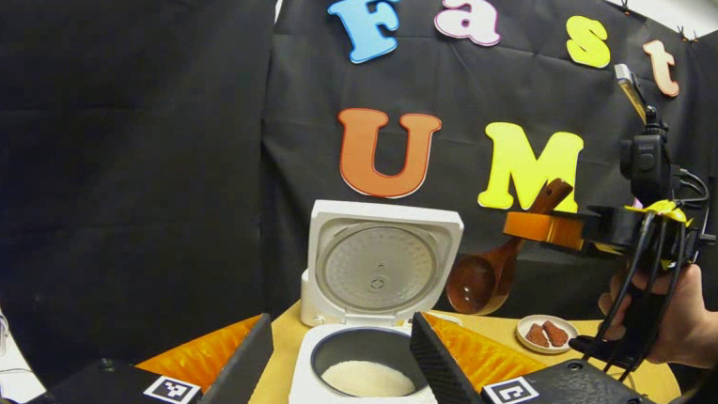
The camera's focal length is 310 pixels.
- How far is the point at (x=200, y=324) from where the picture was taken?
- 76.2 centimetres
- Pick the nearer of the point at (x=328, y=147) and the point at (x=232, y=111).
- The point at (x=232, y=111)
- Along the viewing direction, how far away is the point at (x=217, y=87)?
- 71.8 centimetres
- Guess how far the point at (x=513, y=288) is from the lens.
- 82.4 centimetres
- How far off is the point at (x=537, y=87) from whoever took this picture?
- 74.1 centimetres
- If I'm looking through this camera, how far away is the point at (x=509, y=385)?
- 6.6 centimetres
